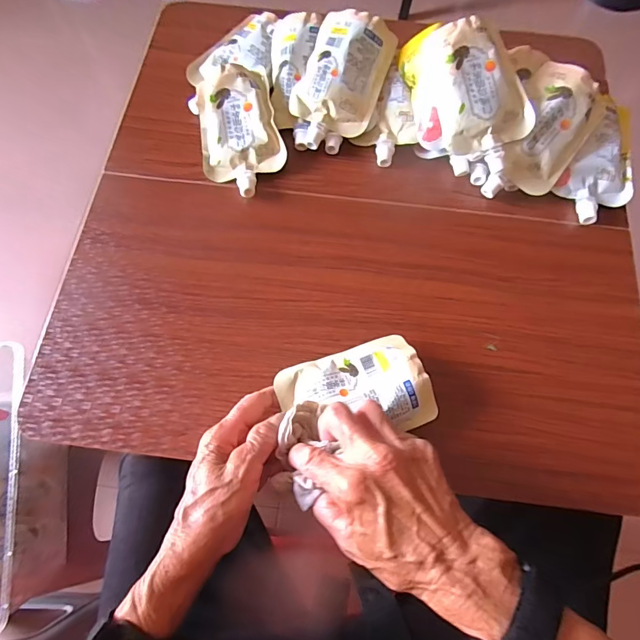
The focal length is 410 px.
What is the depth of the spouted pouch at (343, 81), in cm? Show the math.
Endpoints: (366, 11), (312, 150)
Real size ≈ 16.6 cm
Apparent size = √((366 - 312)² + (150 - 11)²) = 149 px
Distance from the camera = focal length · real size / apparent size = 410 · 16.6 / 149 = 45.7 cm
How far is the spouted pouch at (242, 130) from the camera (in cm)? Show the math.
Endpoints: (216, 73), (253, 196)
Real size ≈ 14.2 cm
Apparent size = √((253 - 216)² + (196 - 73)²) = 128 px
Distance from the camera = focal length · real size / apparent size = 410 · 14.2 / 128 = 45.5 cm
